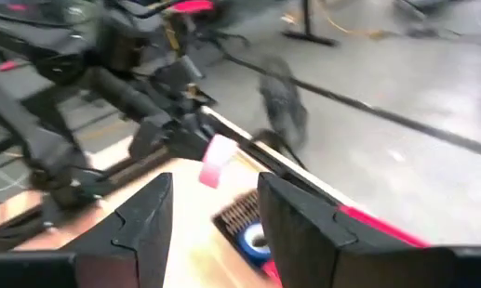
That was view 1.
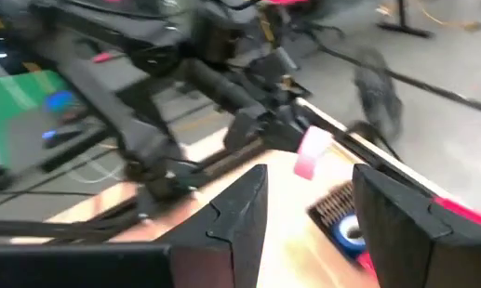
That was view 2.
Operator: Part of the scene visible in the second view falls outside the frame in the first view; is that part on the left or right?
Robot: left
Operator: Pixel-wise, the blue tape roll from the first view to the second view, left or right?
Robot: right
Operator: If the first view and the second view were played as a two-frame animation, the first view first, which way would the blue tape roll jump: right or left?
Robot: right
